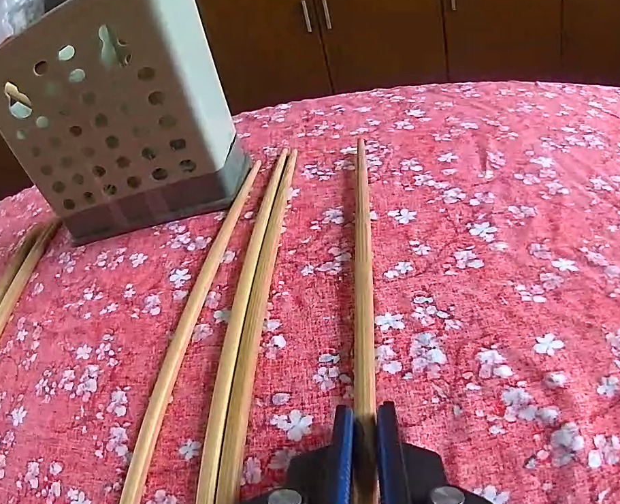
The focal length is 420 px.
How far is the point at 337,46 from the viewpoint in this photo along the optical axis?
47.75 inches

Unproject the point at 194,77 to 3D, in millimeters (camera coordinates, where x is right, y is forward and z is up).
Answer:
(-60, 196, 89)

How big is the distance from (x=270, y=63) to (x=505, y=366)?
130.9 centimetres

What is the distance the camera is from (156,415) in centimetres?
14.2

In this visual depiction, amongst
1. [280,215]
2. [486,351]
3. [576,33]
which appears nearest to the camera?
[486,351]

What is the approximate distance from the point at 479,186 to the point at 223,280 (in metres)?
0.14

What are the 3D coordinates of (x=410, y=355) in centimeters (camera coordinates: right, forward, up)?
(3.5, 14.1, -3.6)

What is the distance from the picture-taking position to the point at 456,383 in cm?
12.8

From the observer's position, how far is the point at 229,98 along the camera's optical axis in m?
1.33

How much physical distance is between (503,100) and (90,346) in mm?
309

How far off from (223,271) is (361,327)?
0.259ft

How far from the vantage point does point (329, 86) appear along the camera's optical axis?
131.0 centimetres

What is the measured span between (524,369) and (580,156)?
6.20 inches

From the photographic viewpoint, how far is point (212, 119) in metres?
0.22

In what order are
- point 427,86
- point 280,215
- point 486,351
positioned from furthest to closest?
point 427,86
point 280,215
point 486,351

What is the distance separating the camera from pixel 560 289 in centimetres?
14.4

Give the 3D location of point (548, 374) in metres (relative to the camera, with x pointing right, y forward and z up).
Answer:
(0.080, 0.120, -0.039)

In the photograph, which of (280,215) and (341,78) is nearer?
(280,215)

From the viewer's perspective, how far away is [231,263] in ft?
0.66

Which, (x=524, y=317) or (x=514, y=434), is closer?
(x=514, y=434)

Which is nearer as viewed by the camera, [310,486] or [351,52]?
[310,486]

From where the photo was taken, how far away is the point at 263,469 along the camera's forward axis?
0.12 m

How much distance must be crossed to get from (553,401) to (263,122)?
0.27 meters
